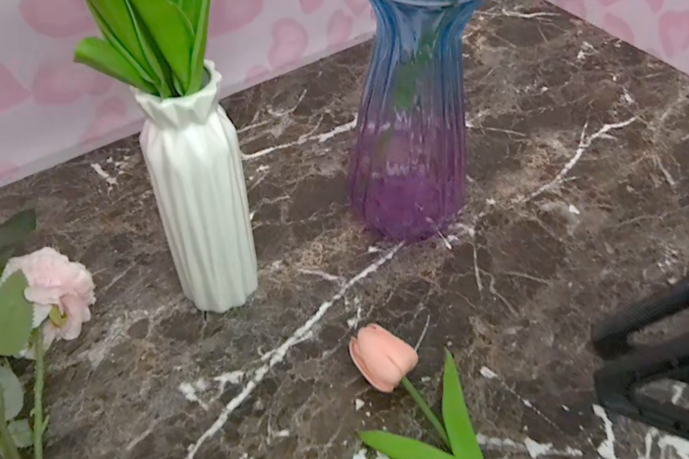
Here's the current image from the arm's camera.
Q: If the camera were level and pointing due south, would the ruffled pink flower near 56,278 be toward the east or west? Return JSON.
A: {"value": "east"}
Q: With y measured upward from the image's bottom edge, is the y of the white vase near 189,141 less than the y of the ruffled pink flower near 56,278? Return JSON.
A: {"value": "no"}
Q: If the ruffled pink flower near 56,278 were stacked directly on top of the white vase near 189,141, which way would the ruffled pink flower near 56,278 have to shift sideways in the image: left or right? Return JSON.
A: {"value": "right"}
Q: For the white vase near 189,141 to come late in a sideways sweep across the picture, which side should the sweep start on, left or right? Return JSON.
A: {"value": "right"}
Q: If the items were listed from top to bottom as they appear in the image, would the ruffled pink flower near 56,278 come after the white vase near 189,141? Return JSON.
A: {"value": "yes"}
